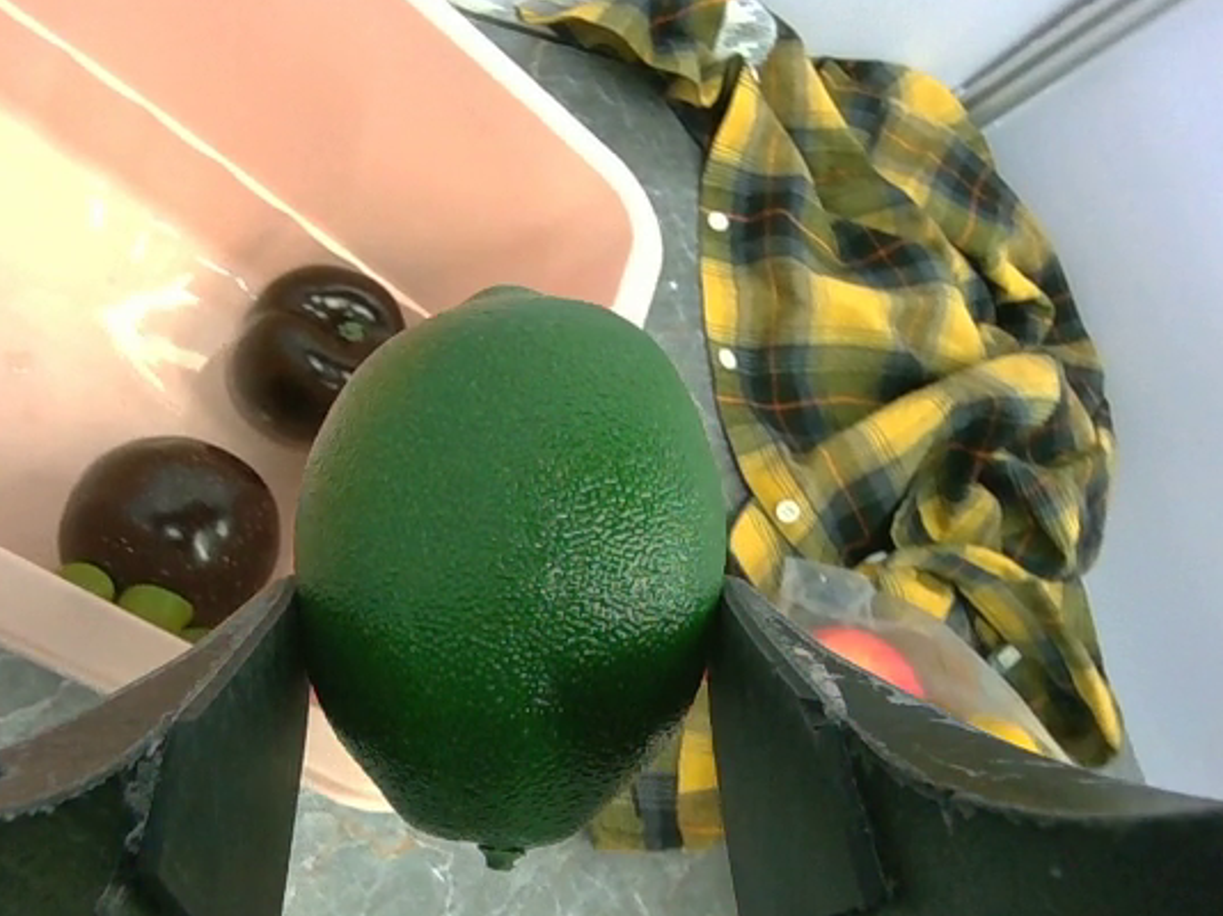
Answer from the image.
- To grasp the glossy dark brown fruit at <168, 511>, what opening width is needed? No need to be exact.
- Close to 6 cm.
